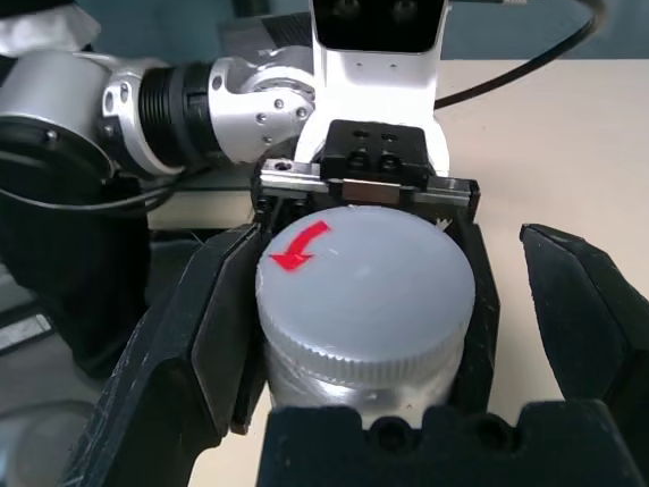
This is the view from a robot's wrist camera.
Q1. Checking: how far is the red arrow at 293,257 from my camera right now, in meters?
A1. The depth is 0.107 m.

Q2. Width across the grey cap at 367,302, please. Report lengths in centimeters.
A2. Close to 4.8 cm.

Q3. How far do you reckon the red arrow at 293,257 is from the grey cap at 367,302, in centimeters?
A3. Straight line: 2.2 cm.

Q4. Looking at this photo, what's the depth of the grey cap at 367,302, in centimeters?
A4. 9.6 cm from the camera.

